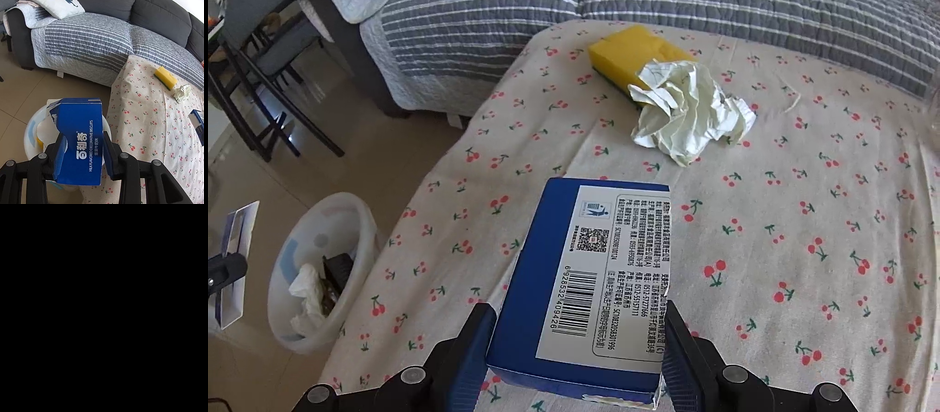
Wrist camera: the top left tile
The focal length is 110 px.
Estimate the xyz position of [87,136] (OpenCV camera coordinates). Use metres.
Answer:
(-0.013, 0.034, 0.105)

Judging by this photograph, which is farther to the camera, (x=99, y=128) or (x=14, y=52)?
(x=14, y=52)

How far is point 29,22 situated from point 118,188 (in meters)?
0.757

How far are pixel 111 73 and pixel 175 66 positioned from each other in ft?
1.082

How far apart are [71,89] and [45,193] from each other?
0.652 m

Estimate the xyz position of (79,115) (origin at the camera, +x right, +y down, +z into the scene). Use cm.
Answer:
(-2.3, 1.4, 11.3)

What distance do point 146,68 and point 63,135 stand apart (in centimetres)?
38.6

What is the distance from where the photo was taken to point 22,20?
1.220 feet

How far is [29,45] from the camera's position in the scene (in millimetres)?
507

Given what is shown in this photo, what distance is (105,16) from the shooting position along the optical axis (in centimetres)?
65.6

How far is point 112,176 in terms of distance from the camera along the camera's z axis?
6.4 centimetres

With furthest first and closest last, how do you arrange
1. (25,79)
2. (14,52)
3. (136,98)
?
1. (14,52)
2. (25,79)
3. (136,98)

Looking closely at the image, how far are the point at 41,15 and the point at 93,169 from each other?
0.748 m

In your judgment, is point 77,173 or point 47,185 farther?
point 47,185

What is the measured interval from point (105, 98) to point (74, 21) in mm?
469

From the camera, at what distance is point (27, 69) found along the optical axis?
69.7 centimetres

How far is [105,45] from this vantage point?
446 millimetres

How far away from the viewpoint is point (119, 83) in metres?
0.410

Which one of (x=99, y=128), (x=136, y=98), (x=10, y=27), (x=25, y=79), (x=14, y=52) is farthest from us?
(x=14, y=52)

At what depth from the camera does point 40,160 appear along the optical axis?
0.205ft

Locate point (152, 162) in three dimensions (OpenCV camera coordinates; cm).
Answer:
(4.1, 4.5, 7.0)

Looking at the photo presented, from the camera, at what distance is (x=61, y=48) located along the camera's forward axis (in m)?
0.487
